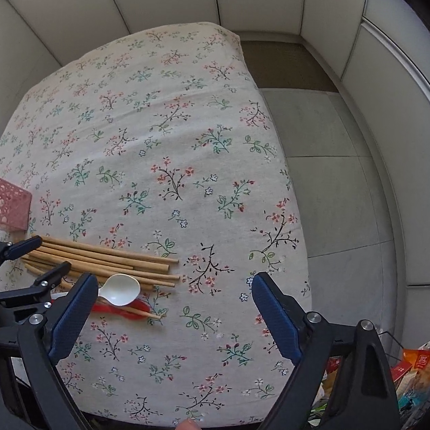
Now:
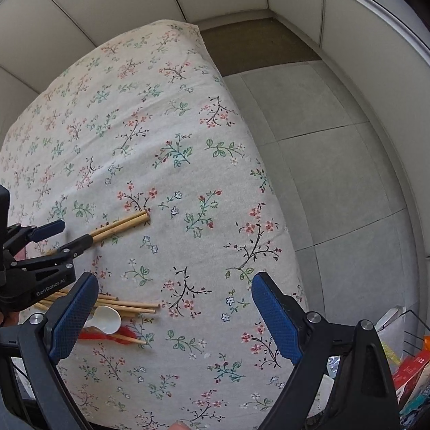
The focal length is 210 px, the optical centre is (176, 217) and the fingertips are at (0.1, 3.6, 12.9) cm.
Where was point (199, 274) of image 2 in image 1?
[225, 252]
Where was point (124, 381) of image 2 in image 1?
[121, 361]
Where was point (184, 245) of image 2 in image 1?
[214, 224]
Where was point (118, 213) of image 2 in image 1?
[149, 184]
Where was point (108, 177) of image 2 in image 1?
[143, 149]
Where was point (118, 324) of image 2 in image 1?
[133, 294]
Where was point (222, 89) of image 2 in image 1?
[260, 97]
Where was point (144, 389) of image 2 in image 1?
[143, 371]
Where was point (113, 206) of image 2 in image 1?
[145, 177]
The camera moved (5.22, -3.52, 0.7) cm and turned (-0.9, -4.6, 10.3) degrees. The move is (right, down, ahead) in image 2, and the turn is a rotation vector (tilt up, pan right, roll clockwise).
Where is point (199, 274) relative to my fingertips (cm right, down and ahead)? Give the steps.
In image 1: (225, 252)
Lens distortion: small
Without the rotation = (225, 252) rotated by (0.9, 4.6, -10.3) degrees = (248, 238)
Disparity in x = 248 - 199 = 49 px
Pixels from centre = 248 - 176 = 72 px
Depth = (focal length · move right - pixels from centre · move ahead) / disparity = (210 · 5.22 - 72 · 0.7) / 49 = (1096.2 - 50.4) / 49 = 1045.8 / 49 = 21.3 cm
Right of the camera ≈ 2.4 cm
Down from the camera ≈ 6.0 cm
From the fingertips = (right, down, depth) - fingertips = (2.4, 6.0, 21.3) - (0.1, 3.6, 12.9) = (2.3, 2.4, 8.4) cm
Between the fingers? no
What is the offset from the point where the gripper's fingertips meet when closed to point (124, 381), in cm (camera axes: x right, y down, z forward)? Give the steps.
In image 1: (121, 361)
Lens distortion: too large to triangulate
Depth by eye ≈ 21.3 cm
Right of the camera ≈ -7.1 cm
Down from the camera ≈ 22.3 cm
From the fingertips = (right, down, depth) - fingertips = (-7.1, 22.3, 21.3) - (0.1, 3.6, 12.9) = (-7.2, 18.7, 8.4) cm
Between the fingers? no
